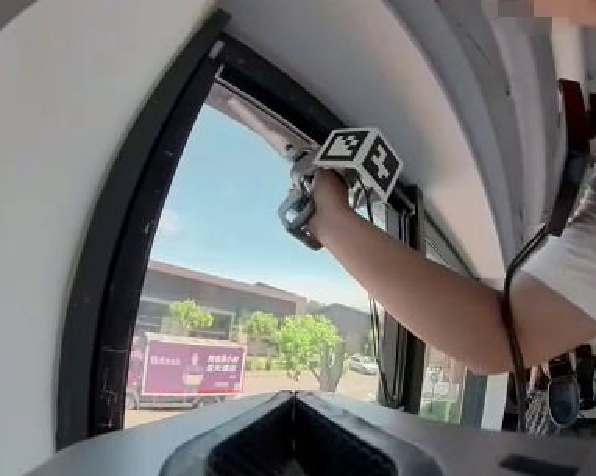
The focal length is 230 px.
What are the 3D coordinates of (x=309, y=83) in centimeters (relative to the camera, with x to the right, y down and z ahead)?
(3.4, -43.7, 62.3)

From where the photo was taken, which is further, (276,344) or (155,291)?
(276,344)

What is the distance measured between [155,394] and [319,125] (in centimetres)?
68.3

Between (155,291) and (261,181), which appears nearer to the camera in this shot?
(155,291)

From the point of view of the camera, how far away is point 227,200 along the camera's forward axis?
499mm

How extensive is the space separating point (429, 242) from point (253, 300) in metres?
1.122

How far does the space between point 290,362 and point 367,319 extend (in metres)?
0.356

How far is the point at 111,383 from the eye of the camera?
0.208m

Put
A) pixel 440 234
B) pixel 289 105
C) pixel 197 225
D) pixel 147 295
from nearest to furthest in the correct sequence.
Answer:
pixel 147 295, pixel 197 225, pixel 289 105, pixel 440 234

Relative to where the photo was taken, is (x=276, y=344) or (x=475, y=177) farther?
(x=475, y=177)

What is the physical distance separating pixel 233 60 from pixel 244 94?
0.077 metres

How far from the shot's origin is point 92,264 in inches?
8.37

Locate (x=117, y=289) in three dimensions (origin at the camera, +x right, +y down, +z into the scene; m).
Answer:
(-0.225, 0.057, 0.246)

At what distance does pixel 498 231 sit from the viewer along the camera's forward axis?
1.164 m

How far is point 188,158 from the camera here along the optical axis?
1.493 feet

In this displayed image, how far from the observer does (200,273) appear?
428 mm

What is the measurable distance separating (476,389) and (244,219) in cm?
295.7

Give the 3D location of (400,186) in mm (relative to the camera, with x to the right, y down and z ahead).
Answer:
(406, -213, 913)

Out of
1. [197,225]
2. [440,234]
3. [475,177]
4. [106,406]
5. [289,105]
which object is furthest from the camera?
[440,234]

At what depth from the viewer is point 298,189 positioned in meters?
0.323

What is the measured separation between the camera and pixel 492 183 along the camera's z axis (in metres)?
1.161

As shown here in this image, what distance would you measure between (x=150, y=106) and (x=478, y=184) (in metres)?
1.110

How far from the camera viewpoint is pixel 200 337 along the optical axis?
0.397 meters
